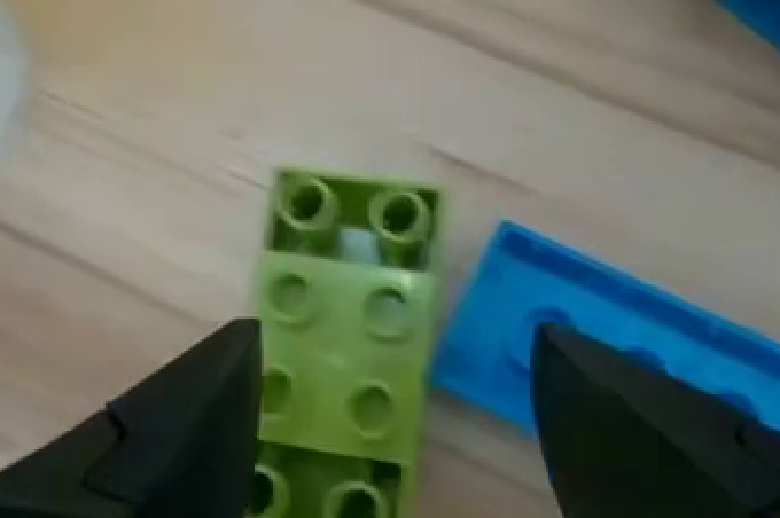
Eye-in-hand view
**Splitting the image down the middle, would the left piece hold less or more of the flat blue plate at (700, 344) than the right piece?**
less

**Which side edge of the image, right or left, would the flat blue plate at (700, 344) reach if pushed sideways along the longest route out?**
left

